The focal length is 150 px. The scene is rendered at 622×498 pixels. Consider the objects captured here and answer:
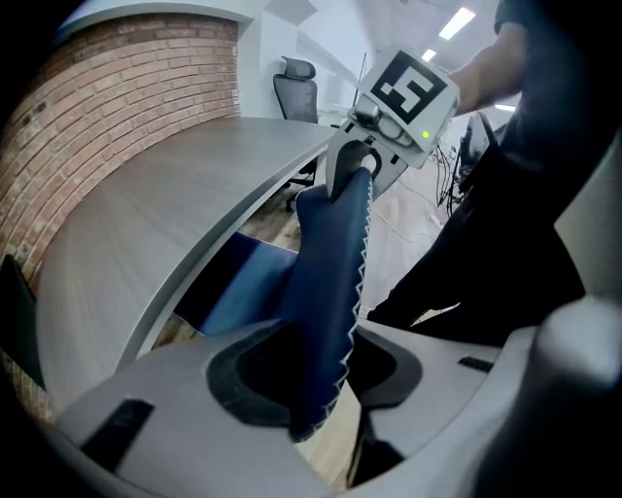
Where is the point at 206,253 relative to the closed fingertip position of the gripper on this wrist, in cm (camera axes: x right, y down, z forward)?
(-15.0, -4.6, 6.2)

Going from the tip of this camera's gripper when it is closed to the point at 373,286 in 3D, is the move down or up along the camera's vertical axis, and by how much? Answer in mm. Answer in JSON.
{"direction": "down", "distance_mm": 220}

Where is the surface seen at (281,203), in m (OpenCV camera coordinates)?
(-0.284, -0.406, 1.306)

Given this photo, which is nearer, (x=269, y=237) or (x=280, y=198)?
(x=269, y=237)

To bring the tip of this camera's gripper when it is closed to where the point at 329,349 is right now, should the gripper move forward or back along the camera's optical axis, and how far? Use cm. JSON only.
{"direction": "back", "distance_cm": 3.4}

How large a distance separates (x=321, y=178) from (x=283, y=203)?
673 mm

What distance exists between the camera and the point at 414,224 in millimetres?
1398

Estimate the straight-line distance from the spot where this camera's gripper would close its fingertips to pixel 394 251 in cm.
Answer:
125.4

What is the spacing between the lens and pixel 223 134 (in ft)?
1.31

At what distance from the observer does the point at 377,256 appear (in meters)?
1.11

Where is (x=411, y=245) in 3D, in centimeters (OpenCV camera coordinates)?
(92.8, -1.9, 121.4)

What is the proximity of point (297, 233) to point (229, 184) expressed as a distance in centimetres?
91.0

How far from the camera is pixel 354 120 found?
0.13 metres

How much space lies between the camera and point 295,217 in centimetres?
122.5

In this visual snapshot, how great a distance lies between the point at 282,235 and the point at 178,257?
97.5 cm

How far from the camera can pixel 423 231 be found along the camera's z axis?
52.99 inches

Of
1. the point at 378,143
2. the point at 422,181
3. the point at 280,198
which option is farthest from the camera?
the point at 422,181

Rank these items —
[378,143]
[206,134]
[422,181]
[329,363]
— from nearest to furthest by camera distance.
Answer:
[329,363] < [378,143] < [206,134] < [422,181]

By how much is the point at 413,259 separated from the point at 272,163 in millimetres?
1319

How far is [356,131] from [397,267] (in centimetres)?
115.3

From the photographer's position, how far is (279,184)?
29.3 cm

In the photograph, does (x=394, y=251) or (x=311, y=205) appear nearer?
(x=311, y=205)

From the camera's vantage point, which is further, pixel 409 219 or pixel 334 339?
pixel 409 219

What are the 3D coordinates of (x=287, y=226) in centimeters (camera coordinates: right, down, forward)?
(-20.1, -17.4, 116.1)

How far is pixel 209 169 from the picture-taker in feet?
0.80

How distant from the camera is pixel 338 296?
0.10 m

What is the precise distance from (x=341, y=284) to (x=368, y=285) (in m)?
0.98
